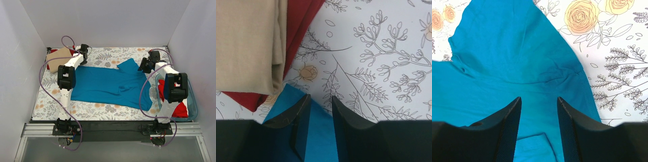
Operator: What's the range from the camera to the red t-shirt @ x=300, y=20? Reply in plain English.
Robot: In camera coordinates, the red t-shirt @ x=300, y=20 has a depth of 0.123m.
Operator: Let me check the distance from the red t-shirt @ x=300, y=20 to the folded tan t-shirt @ x=246, y=44. Reply in plain English.
Robot: The actual distance between the red t-shirt @ x=300, y=20 and the folded tan t-shirt @ x=246, y=44 is close to 0.053m.
Operator: What's the distance to the folded tan t-shirt @ x=246, y=44 from the camera position? Reply in plain English.
Robot: From the lens, the folded tan t-shirt @ x=246, y=44 is about 0.100m away.
Operator: Can you tell if the spot at pixel x=388, y=78 is more than 0.062m away from the camera? Answer yes or no.
Robot: Yes
Operator: the depth at the spot at pixel x=345, y=10? Reply in plain English.
Robot: Seen from the camera, the spot at pixel x=345, y=10 lies at a depth of 0.133m.
Operator: The spot at pixel x=303, y=43 — depth? Reply in plain English.
Robot: The camera sees the spot at pixel x=303, y=43 at a depth of 0.145m.
Operator: Distance of the spot at pixel x=307, y=154 from the lens? Reply in plain English.
Robot: The spot at pixel x=307, y=154 appears at a camera distance of 0.170m.
